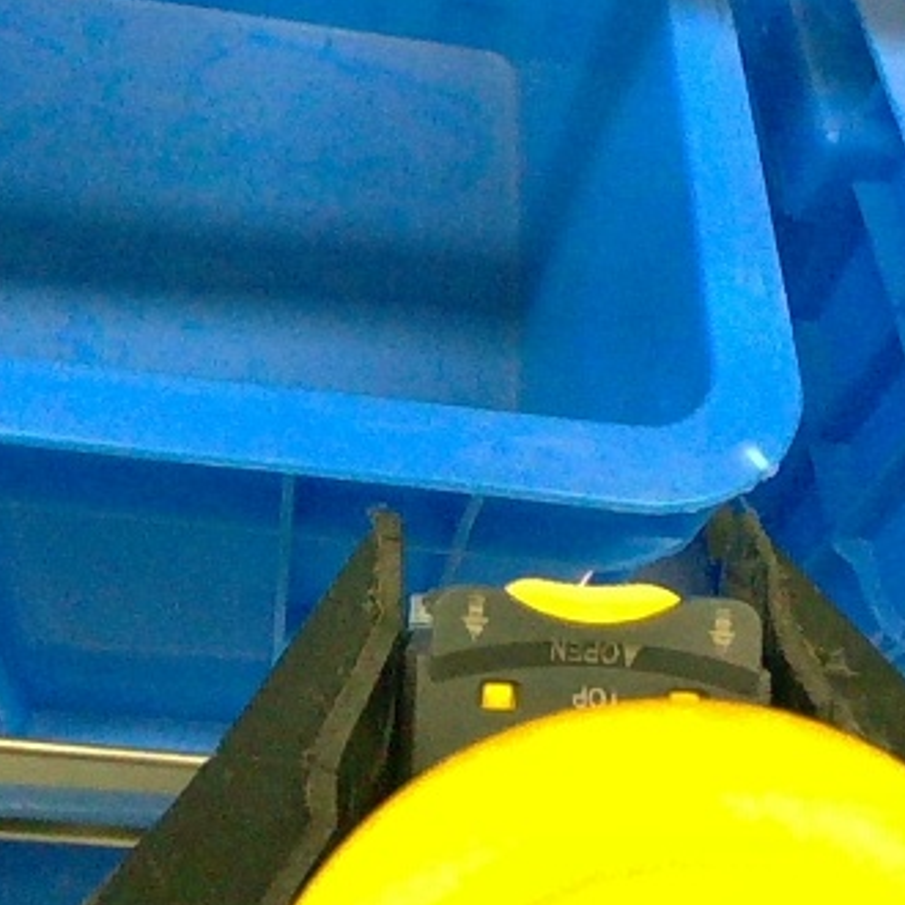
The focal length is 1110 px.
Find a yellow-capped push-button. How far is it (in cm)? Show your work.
Pixel: (601, 607)
Edge pixels: (516, 599), (672, 607)
Apparent size = sqrt((672 - 516)^2 + (607 - 599)^2) = 156 px
Real size: about 1.3 cm
Depth = focal length * real size / apparent size = 1110 * 1.3 / 156 = 9.2 cm
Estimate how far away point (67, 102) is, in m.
0.43
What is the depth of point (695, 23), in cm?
24.7
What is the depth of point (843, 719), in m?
0.07
